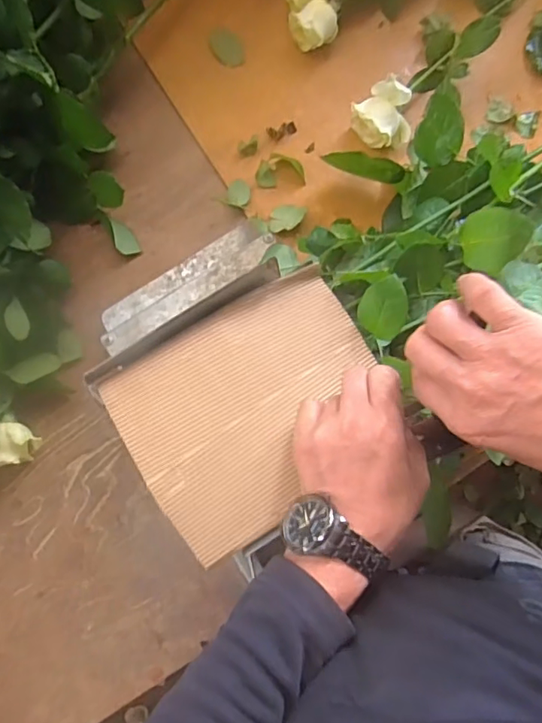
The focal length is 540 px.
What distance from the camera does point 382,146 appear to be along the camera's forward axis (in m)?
0.614

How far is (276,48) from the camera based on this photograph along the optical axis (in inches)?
25.60

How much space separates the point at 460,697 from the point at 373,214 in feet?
1.610

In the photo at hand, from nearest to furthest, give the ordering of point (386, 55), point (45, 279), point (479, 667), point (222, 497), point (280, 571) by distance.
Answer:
point (479, 667)
point (280, 571)
point (222, 497)
point (45, 279)
point (386, 55)

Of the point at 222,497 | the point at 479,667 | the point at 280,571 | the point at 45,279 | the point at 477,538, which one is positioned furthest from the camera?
the point at 45,279

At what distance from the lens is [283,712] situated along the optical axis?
305 millimetres

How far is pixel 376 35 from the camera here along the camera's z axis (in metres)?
0.648

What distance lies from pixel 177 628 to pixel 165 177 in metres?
0.500

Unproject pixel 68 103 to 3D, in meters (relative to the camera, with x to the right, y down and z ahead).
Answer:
(-0.184, -0.233, 0.509)

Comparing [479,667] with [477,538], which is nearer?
[479,667]

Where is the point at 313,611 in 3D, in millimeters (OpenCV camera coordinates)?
(26, 153, 322)

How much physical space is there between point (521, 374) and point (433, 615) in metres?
0.155

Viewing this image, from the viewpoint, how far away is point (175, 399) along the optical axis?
433 mm

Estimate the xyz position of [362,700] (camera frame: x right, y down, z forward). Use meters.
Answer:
(0.049, 0.183, 0.282)

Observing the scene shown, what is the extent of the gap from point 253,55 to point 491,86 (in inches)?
10.79

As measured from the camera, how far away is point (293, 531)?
1.177 feet

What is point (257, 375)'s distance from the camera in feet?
1.439

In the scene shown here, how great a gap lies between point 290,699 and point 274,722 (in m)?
0.015

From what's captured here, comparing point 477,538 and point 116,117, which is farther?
point 116,117

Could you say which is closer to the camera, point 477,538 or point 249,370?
point 249,370

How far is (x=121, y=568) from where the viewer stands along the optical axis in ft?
1.888

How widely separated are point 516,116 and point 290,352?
41.1 centimetres

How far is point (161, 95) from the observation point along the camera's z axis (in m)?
0.641
